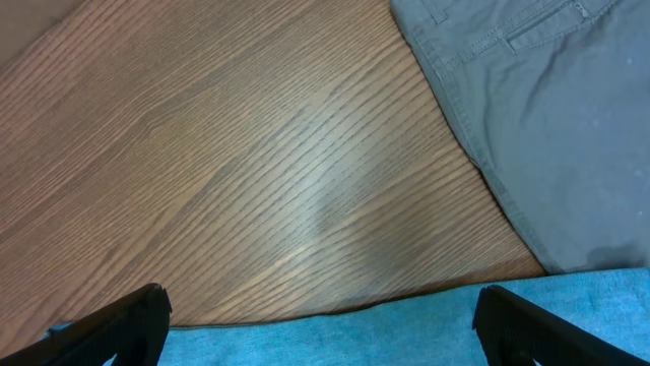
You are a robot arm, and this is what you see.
the back pocket offset from gripper (L/R): right 23 cm
the denim near (x=535, y=64) gripper-relative location: right 20 cm, up 4 cm, forward 26 cm
end effector approach distance the back pocket: 28 cm
